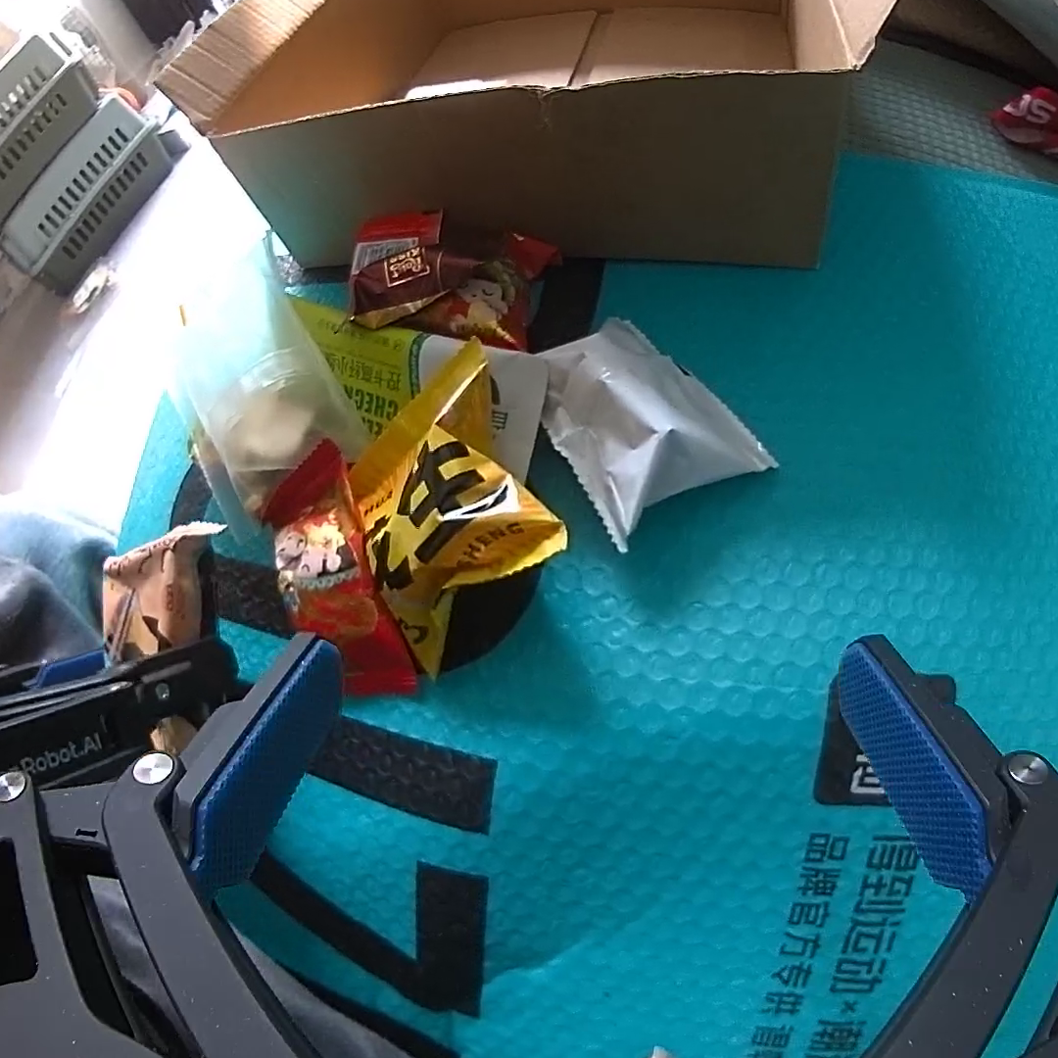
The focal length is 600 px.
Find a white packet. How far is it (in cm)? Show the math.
Location: (653, 420)
Edges: (595, 331), (686, 491)
Size in pixels = √((686 − 595)² + (491 − 331)²) = 184 px
Actual size ≈ 5.2 cm
Distance = focal length × actual size / size in pixels = 600 × 5.2 / 184 = 17.0 cm
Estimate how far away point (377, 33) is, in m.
0.265
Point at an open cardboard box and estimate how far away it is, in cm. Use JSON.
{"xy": [563, 176], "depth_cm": 18.1}
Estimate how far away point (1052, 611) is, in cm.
14.4
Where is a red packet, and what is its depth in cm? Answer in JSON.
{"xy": [330, 577], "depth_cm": 16.9}
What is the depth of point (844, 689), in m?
0.105
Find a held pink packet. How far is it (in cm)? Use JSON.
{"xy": [152, 588], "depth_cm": 15.4}
